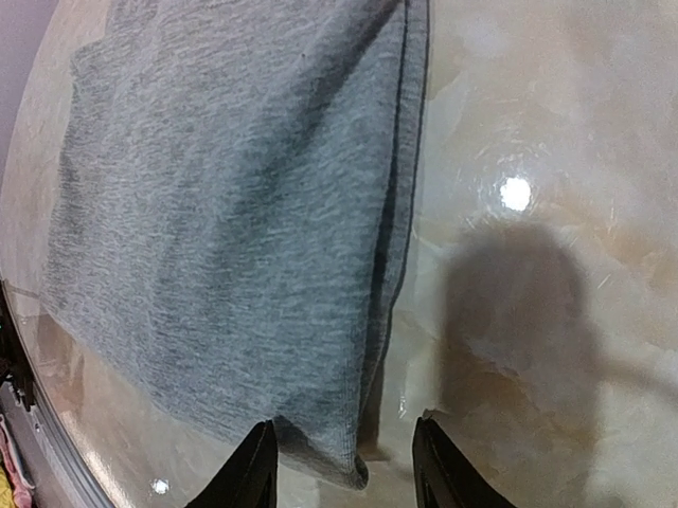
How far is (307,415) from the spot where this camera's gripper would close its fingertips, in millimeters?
14

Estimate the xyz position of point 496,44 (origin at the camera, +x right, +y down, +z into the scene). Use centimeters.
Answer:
(4.6, -6.1, 8.7)

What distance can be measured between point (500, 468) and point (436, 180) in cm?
8.8

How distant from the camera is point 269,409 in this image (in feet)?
0.348

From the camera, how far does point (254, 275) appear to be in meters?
0.111

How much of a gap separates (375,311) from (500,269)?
36 mm

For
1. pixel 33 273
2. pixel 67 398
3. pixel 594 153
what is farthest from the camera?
pixel 33 273

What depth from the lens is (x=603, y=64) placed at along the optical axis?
0.073 m

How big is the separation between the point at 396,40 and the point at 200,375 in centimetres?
12.9

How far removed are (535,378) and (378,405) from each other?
4.8 cm

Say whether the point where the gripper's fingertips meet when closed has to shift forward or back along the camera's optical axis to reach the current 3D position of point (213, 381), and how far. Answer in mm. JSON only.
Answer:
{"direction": "forward", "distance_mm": 25}

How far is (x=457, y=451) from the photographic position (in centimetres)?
7.2

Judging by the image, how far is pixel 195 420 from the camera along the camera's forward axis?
12.4 cm

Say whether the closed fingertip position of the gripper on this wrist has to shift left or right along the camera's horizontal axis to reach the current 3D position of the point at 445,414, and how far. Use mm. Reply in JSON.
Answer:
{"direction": "right", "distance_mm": 30}

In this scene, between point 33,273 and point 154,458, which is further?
point 33,273

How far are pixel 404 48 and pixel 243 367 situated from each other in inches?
4.36

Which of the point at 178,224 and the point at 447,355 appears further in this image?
the point at 178,224

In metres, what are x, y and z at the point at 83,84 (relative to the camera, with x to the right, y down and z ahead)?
(-0.157, -0.103, 0.165)

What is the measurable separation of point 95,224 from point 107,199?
0.059 ft

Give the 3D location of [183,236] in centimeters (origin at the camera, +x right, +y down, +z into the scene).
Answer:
(-5.9, -0.6, 12.7)

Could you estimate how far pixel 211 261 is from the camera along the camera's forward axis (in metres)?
0.118

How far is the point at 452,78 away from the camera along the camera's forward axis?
0.309ft

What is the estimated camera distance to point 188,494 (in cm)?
15.4

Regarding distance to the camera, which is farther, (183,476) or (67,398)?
(67,398)

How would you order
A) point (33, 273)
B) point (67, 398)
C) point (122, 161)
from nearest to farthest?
1. point (122, 161)
2. point (67, 398)
3. point (33, 273)

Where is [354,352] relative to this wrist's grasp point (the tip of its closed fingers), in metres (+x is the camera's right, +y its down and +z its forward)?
(0.002, -0.026, 0.001)

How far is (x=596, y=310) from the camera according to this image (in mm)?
78
